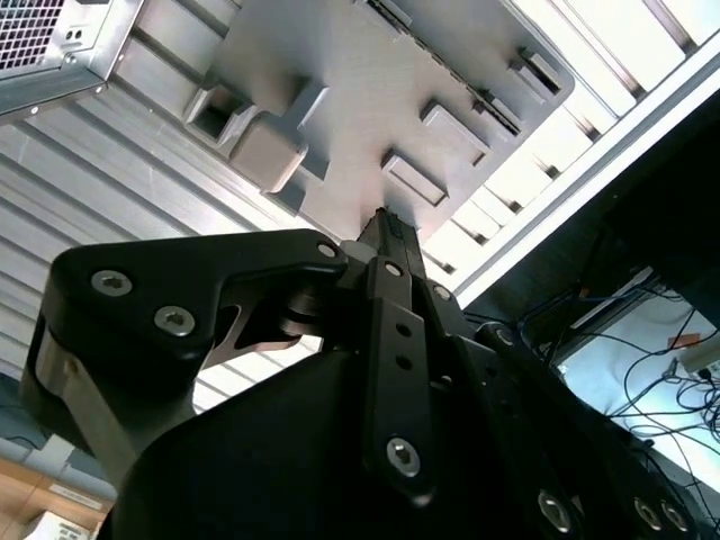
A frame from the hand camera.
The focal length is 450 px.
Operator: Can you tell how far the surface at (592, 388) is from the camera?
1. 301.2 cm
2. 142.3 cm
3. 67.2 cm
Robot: 2
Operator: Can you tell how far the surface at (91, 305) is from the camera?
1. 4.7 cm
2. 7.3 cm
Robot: 2
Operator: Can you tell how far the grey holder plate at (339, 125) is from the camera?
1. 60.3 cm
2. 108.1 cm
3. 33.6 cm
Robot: 3
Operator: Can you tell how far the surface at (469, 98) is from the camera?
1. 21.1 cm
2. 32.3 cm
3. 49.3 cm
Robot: 2
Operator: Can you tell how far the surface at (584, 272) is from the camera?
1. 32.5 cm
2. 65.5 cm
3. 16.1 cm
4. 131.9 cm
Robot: 4
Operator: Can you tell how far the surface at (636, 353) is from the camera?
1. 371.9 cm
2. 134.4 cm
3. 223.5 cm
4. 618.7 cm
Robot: 2
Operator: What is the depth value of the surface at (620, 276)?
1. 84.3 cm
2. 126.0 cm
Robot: 2
